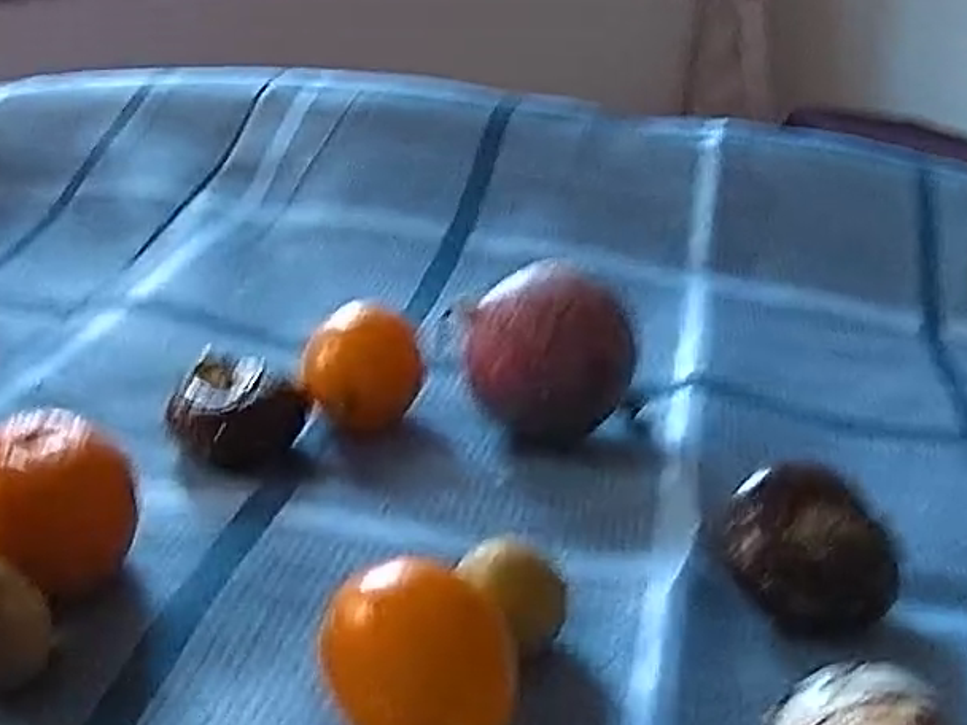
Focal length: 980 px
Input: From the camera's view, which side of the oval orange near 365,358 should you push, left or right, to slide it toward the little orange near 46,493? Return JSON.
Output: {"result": "right"}
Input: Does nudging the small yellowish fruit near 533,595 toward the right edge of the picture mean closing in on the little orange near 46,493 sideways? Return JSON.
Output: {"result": "no"}
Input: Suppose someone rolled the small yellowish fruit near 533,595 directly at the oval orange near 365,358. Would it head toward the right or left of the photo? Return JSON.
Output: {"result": "left"}
